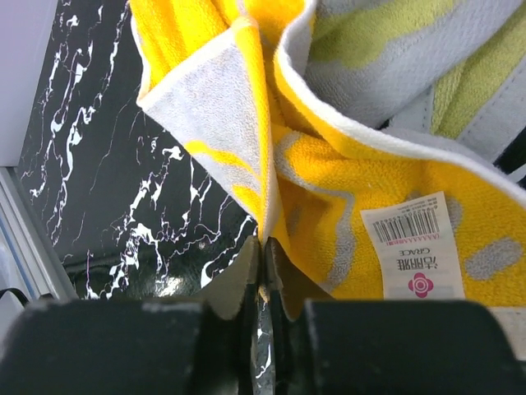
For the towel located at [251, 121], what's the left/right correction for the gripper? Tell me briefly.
Best guess: 0.5 centimeters to the left.
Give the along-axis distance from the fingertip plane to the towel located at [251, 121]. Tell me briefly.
Approximately 3.9 centimeters.
